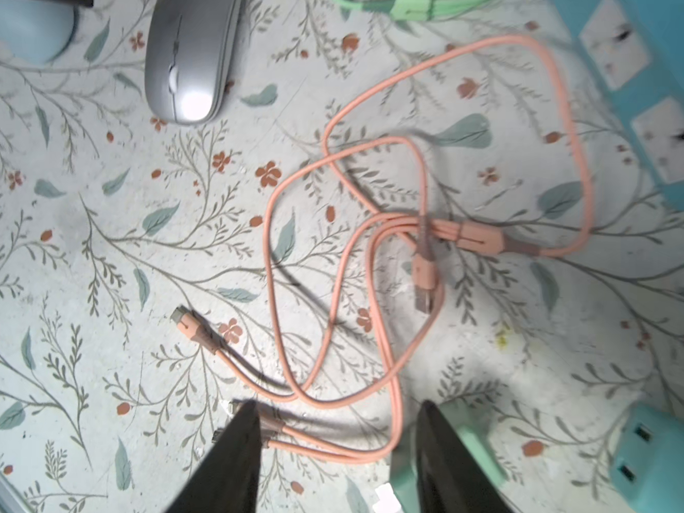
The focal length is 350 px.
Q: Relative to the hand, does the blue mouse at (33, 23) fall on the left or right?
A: left
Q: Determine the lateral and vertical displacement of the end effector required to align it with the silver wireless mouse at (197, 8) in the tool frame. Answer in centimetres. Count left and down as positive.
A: (9.6, -10.5)
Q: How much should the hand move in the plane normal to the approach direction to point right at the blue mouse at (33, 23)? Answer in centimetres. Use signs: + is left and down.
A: (22.8, -9.8)
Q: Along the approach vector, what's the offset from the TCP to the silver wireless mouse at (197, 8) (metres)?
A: 0.198
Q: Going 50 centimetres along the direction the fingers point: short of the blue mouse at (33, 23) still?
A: No
